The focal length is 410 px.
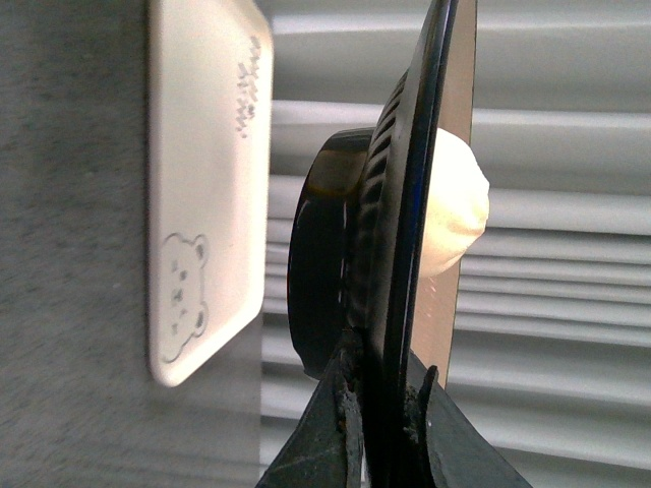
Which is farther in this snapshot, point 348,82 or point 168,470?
point 348,82

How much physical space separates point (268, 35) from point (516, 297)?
0.498 metres

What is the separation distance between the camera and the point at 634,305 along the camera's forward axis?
53.6cm

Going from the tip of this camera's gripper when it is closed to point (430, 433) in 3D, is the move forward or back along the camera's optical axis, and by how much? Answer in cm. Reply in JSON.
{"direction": "back", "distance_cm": 3.6}

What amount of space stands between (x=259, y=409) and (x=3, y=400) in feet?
1.646

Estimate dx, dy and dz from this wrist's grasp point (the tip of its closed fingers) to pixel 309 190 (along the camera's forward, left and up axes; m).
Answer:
(0.041, 0.014, 0.043)

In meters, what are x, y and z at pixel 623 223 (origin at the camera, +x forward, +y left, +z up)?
(0.509, -0.377, 0.033)

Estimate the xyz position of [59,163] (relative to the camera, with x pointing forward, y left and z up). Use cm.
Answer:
(21.9, 14.5, 4.7)

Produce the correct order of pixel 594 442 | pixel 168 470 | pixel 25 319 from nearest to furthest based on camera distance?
pixel 25 319 < pixel 168 470 < pixel 594 442

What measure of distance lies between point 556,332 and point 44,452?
58.5 cm

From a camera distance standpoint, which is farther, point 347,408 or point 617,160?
point 617,160

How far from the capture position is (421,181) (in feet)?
0.238

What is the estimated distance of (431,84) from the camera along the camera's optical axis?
0.074m

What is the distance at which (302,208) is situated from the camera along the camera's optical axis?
0.463 ft

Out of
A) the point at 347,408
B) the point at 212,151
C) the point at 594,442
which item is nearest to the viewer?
the point at 347,408

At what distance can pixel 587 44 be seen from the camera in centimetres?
50.1

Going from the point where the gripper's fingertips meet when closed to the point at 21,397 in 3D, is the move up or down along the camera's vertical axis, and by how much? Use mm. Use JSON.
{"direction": "down", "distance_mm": 52}

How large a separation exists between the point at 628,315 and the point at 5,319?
0.661 m

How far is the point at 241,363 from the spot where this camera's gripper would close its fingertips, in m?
0.493

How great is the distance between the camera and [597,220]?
1.685 feet

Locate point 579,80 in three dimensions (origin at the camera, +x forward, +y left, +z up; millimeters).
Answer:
(516, -326, 217)

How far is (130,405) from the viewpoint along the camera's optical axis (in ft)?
0.967

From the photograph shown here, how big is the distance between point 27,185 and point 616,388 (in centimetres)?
70.3

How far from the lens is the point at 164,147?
0.316 m

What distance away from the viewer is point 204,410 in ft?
1.425

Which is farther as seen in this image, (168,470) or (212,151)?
(212,151)

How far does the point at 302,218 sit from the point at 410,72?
0.214ft
